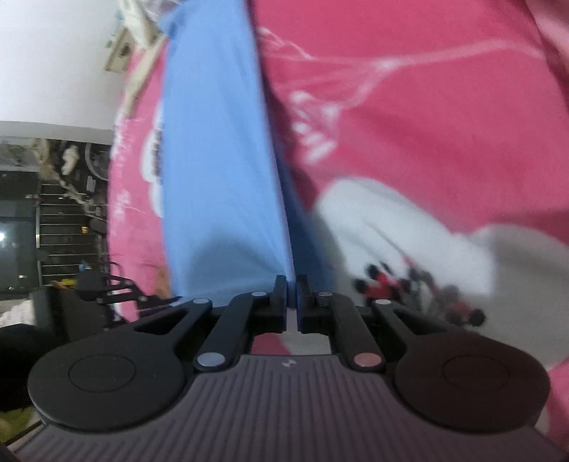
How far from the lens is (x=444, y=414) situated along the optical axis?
37mm

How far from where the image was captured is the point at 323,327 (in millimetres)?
92

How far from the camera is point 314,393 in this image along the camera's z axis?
47 mm

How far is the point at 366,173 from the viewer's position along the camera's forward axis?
140mm

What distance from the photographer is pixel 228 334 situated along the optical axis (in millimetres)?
70

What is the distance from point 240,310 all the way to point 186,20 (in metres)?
0.431

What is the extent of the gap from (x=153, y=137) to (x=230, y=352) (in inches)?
17.99

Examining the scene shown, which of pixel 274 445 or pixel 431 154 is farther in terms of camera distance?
pixel 431 154

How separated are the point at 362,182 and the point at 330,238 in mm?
39

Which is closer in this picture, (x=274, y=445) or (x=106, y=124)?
(x=274, y=445)

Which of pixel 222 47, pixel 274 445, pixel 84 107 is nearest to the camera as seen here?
pixel 274 445

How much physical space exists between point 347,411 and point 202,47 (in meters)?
0.332

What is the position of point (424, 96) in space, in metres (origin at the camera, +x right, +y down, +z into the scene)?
(0.068, -0.070, 0.109)

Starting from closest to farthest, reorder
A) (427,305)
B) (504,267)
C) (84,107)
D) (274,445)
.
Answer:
(274,445) → (504,267) → (427,305) → (84,107)

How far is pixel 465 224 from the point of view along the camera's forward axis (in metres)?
0.104

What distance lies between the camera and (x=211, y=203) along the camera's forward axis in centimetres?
21.3

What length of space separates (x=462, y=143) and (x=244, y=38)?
0.201 metres

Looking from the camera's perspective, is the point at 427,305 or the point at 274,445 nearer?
the point at 274,445

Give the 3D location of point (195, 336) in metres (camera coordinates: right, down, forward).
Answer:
(-0.028, 0.031, 0.072)

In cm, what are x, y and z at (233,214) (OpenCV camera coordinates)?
(-4.1, -1.4, 19.2)

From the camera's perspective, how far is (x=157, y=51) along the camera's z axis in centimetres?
46.5

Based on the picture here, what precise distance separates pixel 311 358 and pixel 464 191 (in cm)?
10.0

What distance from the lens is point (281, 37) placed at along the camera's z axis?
183mm
